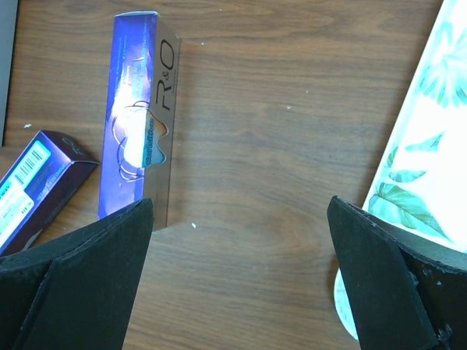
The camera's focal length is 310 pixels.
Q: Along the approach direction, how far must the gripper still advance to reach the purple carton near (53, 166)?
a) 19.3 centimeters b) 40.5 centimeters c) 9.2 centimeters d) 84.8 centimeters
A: c)
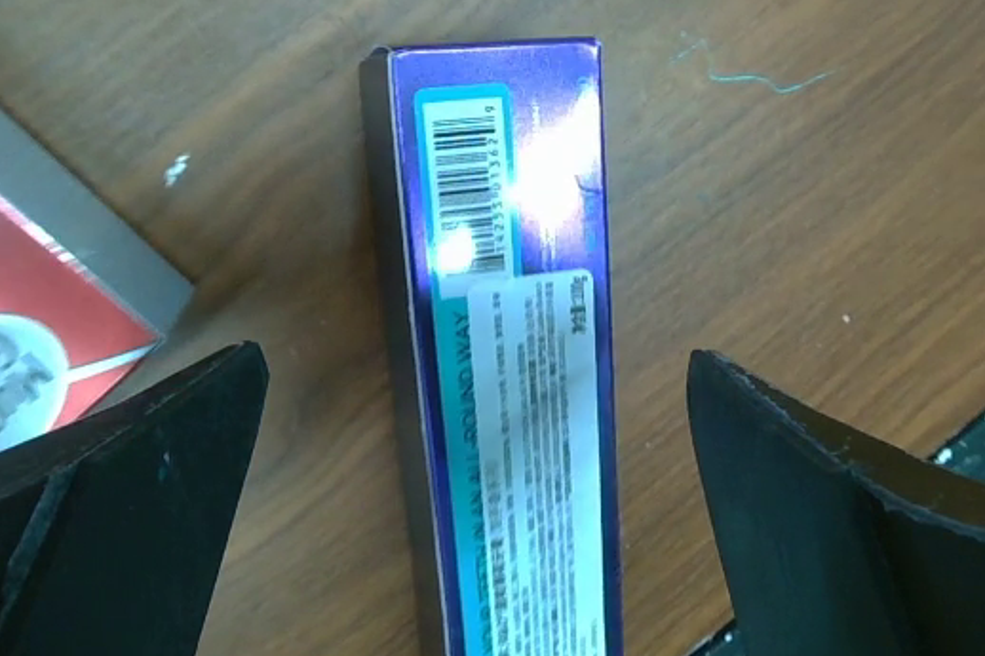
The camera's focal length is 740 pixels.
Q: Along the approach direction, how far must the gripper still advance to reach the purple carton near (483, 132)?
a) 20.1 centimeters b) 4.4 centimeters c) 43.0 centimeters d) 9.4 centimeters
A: b)
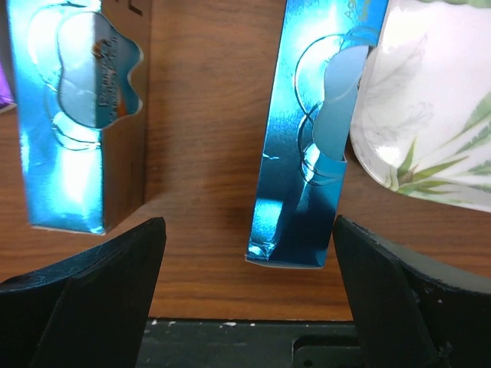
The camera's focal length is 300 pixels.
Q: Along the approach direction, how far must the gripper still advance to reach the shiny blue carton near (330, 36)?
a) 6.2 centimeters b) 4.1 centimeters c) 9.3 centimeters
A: b)
